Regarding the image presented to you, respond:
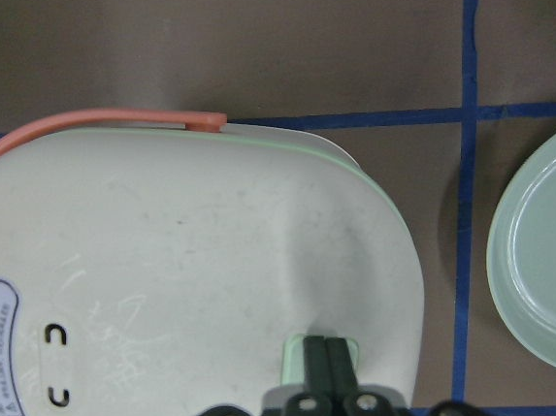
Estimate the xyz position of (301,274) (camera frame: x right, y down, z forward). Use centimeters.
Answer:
(0.8, 2.2, 15.1)

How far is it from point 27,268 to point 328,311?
0.105 m

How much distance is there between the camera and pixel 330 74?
30.8 cm

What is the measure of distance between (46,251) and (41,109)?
0.219 meters

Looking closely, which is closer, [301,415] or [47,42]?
[301,415]

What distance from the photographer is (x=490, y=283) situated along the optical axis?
1.004 feet

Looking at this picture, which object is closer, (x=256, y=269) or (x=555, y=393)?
(x=256, y=269)

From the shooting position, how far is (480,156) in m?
0.312

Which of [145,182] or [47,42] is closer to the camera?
[145,182]

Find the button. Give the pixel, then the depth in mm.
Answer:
(293, 360), 155 mm

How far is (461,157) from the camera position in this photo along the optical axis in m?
0.313

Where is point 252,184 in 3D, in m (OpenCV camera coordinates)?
(-0.008, -0.008, 0.150)

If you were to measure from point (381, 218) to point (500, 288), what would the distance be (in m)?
0.205

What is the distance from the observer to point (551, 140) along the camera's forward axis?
285 mm

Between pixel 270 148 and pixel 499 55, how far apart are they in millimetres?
219

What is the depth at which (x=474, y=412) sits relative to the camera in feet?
0.352

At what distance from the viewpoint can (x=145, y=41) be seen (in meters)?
0.316

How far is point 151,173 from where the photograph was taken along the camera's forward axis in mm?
153
